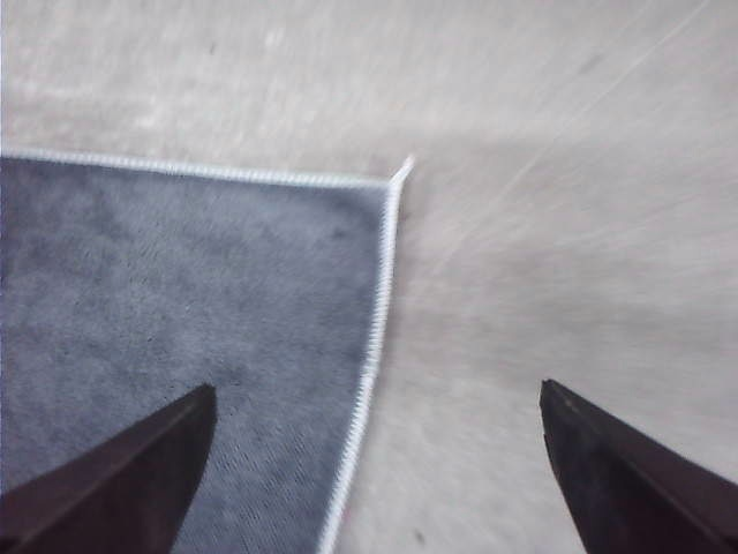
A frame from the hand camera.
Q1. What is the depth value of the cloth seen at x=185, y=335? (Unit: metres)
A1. 0.273m

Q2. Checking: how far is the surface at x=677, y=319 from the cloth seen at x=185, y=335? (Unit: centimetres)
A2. 23.9cm

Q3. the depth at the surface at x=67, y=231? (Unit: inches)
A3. 12.0in

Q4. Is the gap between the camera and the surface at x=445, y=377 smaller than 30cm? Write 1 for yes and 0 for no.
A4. 1

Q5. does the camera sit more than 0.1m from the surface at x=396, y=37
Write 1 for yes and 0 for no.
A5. 1

